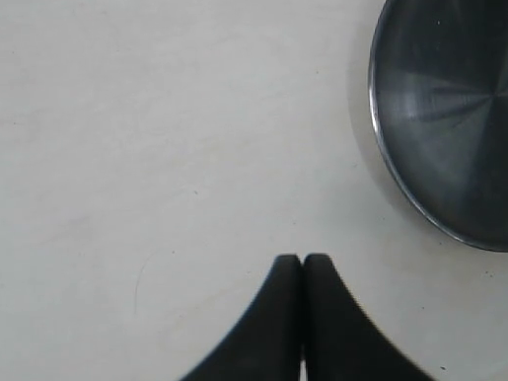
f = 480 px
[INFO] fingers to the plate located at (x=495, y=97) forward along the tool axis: 21.4cm
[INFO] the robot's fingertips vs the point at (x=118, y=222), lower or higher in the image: lower
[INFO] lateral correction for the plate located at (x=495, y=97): right
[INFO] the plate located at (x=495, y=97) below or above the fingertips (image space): above
